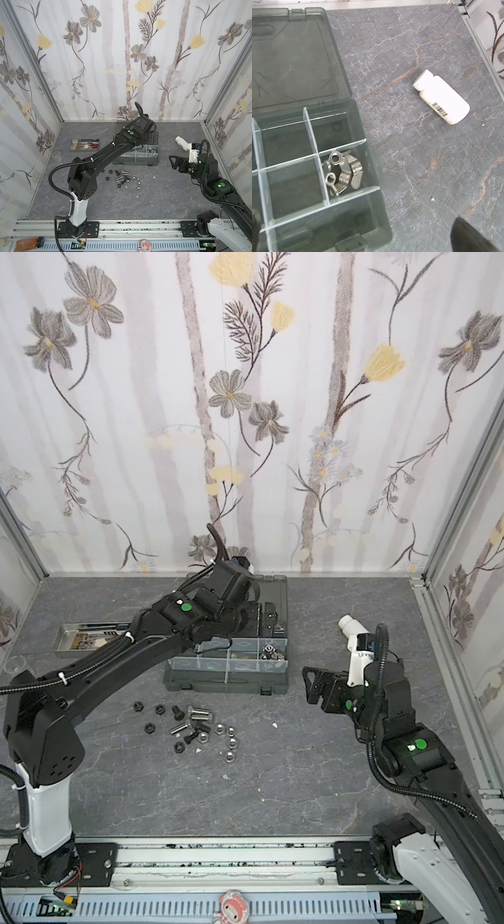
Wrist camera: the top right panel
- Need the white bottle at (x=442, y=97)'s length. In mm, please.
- 109 mm
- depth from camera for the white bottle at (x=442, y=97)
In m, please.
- 0.355 m
